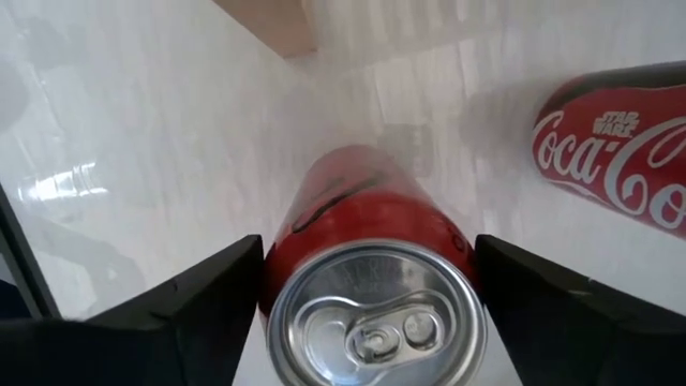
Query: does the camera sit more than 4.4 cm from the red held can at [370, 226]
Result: Yep
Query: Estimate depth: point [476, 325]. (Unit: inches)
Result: 3.5 in
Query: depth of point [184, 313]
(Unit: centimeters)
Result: 5.9 cm
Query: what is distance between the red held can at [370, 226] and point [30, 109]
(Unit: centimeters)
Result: 21.4 cm
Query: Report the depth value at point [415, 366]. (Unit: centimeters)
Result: 9.0 cm
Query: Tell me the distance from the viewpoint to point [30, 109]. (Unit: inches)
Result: 7.5 in
